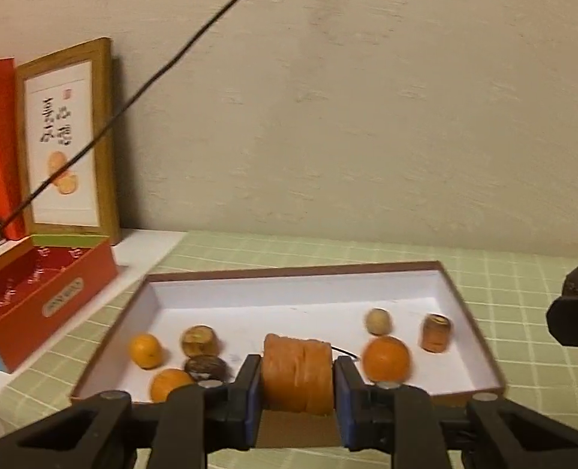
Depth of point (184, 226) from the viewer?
around 30.0 inches

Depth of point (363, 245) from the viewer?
around 24.3 inches

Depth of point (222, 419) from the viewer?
around 4.0 inches

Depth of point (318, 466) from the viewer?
around 11.2 inches

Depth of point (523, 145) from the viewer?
around 21.2 inches

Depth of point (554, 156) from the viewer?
around 20.7 inches

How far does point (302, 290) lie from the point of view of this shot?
around 19.1 inches

